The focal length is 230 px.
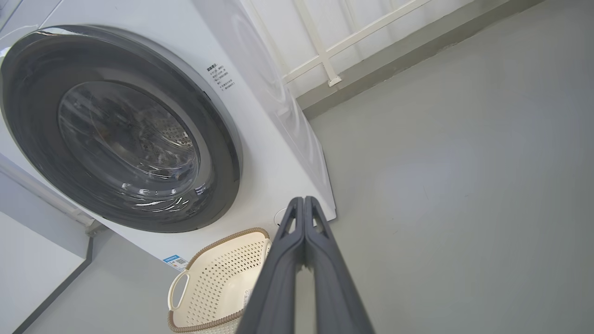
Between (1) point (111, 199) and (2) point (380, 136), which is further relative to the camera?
(2) point (380, 136)

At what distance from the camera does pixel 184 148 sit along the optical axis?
0.521 meters

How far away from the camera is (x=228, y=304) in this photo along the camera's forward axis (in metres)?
0.626

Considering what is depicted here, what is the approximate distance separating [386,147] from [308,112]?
51.7 centimetres

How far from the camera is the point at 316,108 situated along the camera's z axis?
45.58 inches

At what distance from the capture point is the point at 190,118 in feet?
1.327

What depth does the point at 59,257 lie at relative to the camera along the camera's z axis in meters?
1.371

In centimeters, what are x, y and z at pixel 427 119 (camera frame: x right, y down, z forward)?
(43.7, -15.1, 75.2)

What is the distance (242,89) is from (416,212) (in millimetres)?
469

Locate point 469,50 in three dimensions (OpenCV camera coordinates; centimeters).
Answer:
(71.5, -47.3, 91.5)

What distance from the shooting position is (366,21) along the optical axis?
1.058 meters

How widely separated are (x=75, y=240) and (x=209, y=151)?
1757mm

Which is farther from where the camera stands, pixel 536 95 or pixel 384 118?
pixel 384 118

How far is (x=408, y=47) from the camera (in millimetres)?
1070

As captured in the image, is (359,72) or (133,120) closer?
(133,120)

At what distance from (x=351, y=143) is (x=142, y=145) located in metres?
0.675

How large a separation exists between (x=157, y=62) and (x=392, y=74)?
1.053m

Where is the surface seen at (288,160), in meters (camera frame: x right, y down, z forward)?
(-0.014, -0.012, 0.500)

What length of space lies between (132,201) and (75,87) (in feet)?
0.914

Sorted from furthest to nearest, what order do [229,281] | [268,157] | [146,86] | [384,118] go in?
[384,118], [229,281], [268,157], [146,86]

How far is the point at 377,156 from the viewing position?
75.5 cm

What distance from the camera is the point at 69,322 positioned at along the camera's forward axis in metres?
1.021

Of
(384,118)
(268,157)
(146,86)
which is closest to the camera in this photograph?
(146,86)
